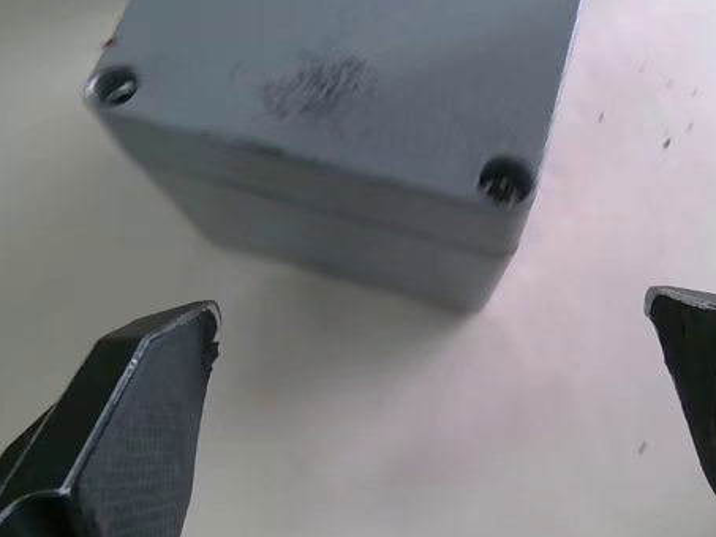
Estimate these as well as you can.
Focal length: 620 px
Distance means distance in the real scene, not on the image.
[request] So how far is the spot at <403, 103> from the spot at <440, 153>? Roughly is fine.
[reply] about 1 centimetre
[request] How far do you reckon the lid at <346, 45> is from the spot at <373, 161>? Roughly is fine.
[reply] about 2 centimetres
[request] Camera distance of the lid at <346, 45>? Roughly is fine.
[reply] about 10 centimetres
